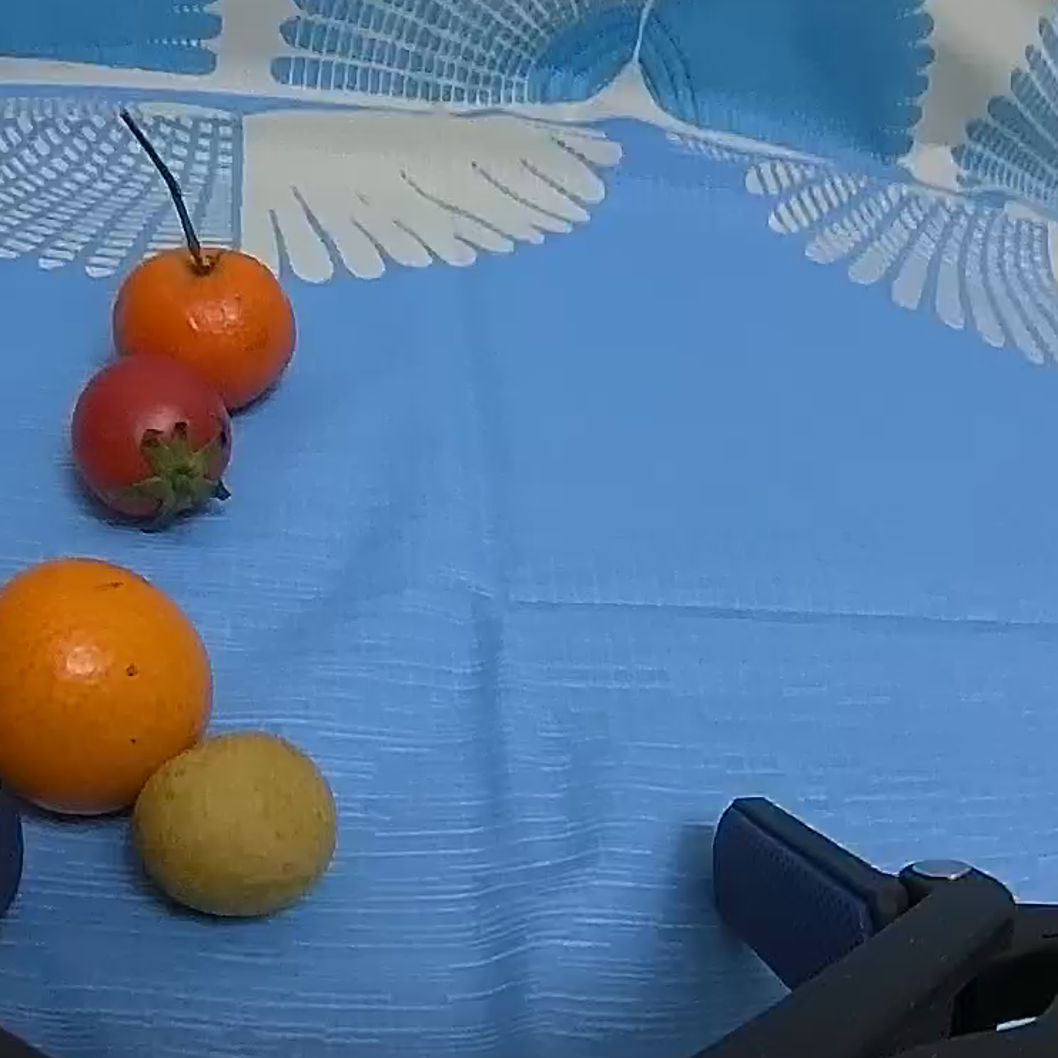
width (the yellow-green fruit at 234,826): 0.03 metres.
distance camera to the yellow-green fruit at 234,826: 0.13 metres.
